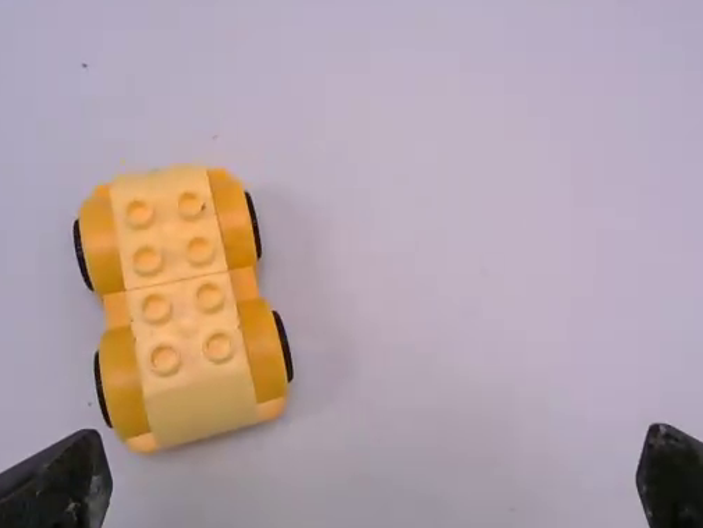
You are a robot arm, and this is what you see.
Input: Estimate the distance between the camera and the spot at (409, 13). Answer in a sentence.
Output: From where the picture was taken, the spot at (409, 13) is about 278 mm away.
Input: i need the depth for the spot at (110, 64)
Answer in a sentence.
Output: The spot at (110, 64) appears at a camera distance of 236 mm.
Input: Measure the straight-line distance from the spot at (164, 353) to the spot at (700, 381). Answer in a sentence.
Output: The spot at (700, 381) lies at a distance from the spot at (164, 353) of about 229 mm.
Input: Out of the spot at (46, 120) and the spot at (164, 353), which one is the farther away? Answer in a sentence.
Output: Seen from the camera, of the spot at (46, 120) and the spot at (164, 353) the further one is the spot at (46, 120).
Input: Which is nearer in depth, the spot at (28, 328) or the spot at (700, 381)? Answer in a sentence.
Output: Between the spot at (28, 328) and the spot at (700, 381), the one closer to the camera is the spot at (28, 328).
